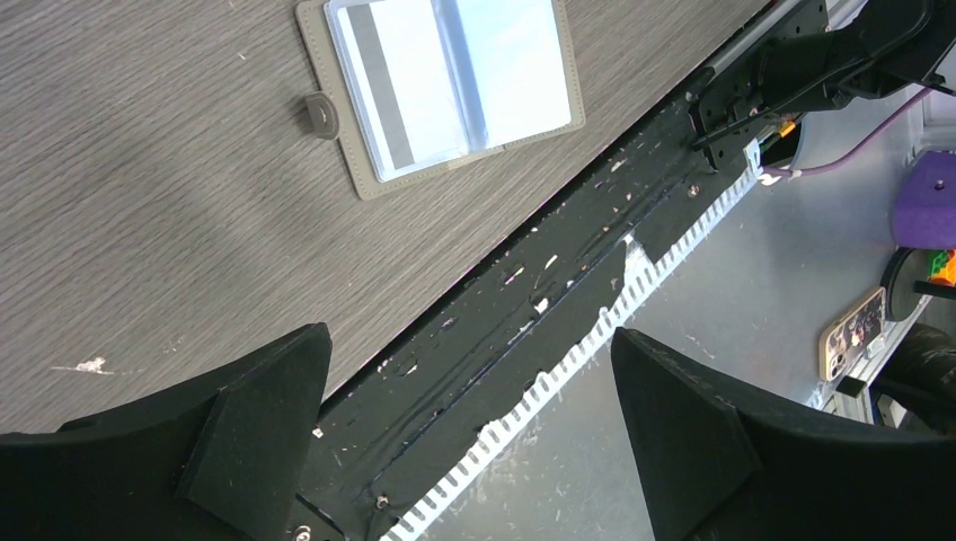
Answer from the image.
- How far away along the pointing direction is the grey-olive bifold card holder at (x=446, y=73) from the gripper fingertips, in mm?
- It's 184 millimetres.
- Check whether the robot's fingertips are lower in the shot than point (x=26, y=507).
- No.
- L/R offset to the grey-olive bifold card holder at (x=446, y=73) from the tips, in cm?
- Estimate: 1.4 centimetres left.
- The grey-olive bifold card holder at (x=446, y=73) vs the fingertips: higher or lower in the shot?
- In the shot, the grey-olive bifold card holder at (x=446, y=73) appears higher than the fingertips.
